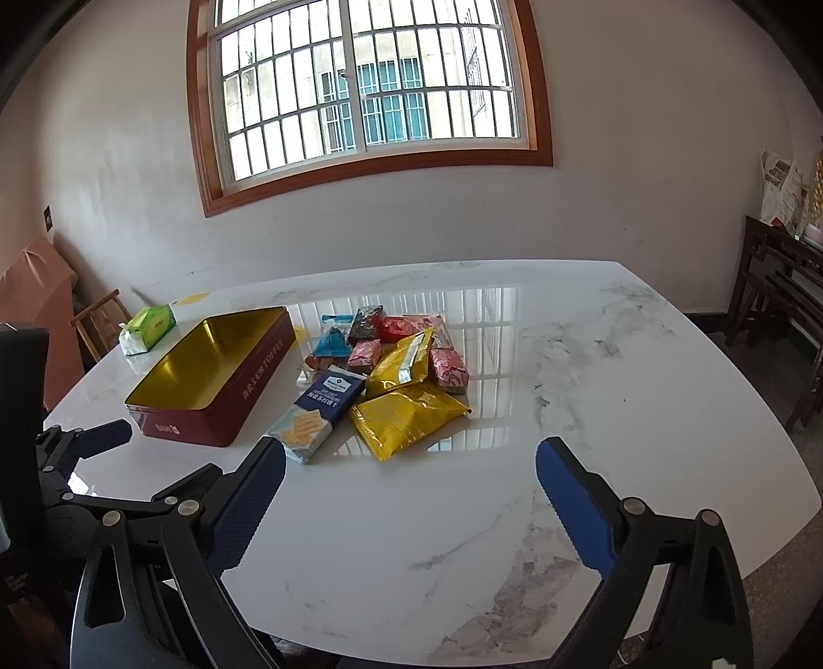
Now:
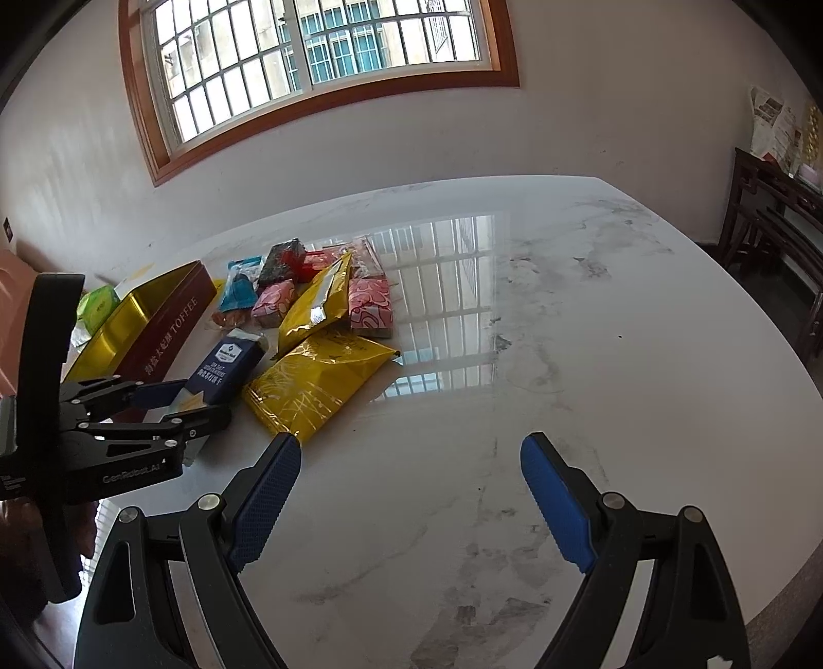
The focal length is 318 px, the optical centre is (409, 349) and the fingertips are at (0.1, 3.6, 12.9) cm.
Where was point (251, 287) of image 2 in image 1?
[343, 341]
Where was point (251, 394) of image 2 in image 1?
[358, 417]
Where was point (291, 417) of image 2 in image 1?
[386, 438]
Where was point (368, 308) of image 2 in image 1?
[454, 372]
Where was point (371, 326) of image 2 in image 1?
[455, 384]
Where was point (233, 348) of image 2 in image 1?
[341, 381]
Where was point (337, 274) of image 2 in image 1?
[421, 345]
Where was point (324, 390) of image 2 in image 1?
[415, 424]
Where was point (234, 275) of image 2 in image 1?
[330, 328]
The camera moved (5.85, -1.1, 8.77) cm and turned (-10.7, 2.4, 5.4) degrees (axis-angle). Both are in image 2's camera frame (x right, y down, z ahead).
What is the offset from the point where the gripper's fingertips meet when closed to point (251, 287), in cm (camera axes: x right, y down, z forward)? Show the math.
Same point in image 1: (343, 341)
Lens distortion: too large to triangulate
Depth by eye ≈ 28.1 cm
Right of the camera ≈ -15.6 cm
Down from the camera ≈ -6.1 cm
From the fingertips = (right, down, depth) − fingertips = (-15.6, -6.1, 28.1) − (0.1, 3.6, 12.9) = (-15.7, -9.7, 15.2) cm
Would the fingertips close on that exact spot? no
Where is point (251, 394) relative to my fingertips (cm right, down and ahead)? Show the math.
Same point in image 1: (358, 417)
Lens distortion: too large to triangulate
Depth by eye ≈ 19.8 cm
Right of the camera ≈ -10.9 cm
Down from the camera ≈ 3.1 cm
From the fingertips = (right, down, depth) − fingertips = (-10.9, 3.1, 19.8) − (0.1, 3.6, 12.9) = (-11.0, -0.5, 6.9) cm
Would the fingertips close on that exact spot? no
